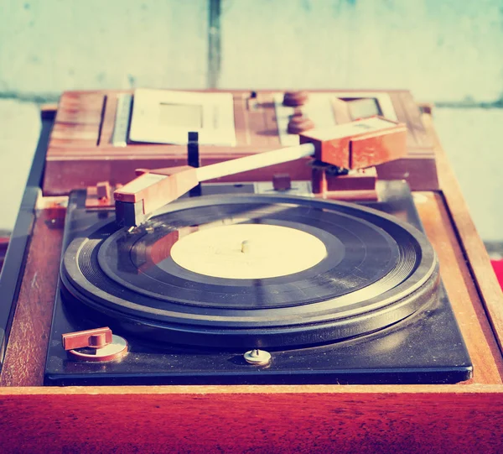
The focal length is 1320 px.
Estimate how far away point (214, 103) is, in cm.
95.7
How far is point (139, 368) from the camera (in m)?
0.652
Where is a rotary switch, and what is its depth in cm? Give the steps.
Location: (95, 345)
Opposite edges: (62, 341), (127, 347)
Size in the image = sqrt((127 - 62)^2 + (347 - 341)^2) = 65 px
True size: about 3.3 cm
Depth = focal length * true size / size in the image = 1320 * 3.3 / 65 = 67.0 cm
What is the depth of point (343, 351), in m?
0.668
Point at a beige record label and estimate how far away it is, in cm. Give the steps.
Location: (248, 251)
Opposite edges: (171, 253), (325, 249)
Size in the image = sqrt((325 - 171)^2 + (253 - 249)^2) = 154 px
True size: about 8.9 cm
Depth = focal length * true size / size in the image = 1320 * 8.9 / 154 = 76.3 cm
